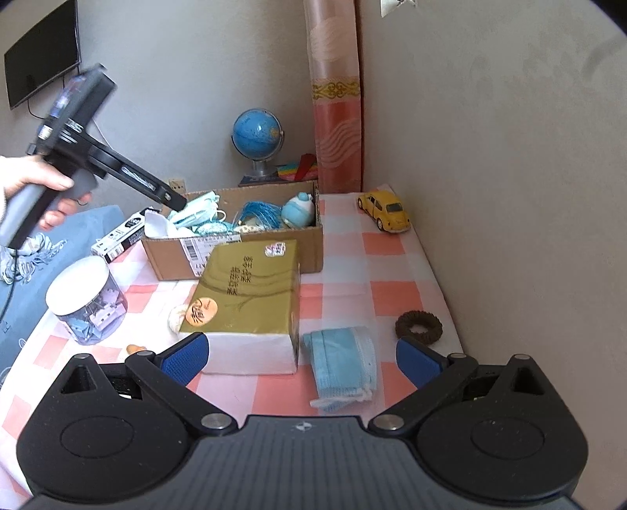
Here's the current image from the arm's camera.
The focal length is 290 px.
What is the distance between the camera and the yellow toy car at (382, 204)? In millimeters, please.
Looks like 419 mm.
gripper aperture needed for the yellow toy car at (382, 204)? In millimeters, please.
Somewhere near 51 mm.
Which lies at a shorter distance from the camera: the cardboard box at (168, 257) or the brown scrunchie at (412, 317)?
The brown scrunchie is in front.
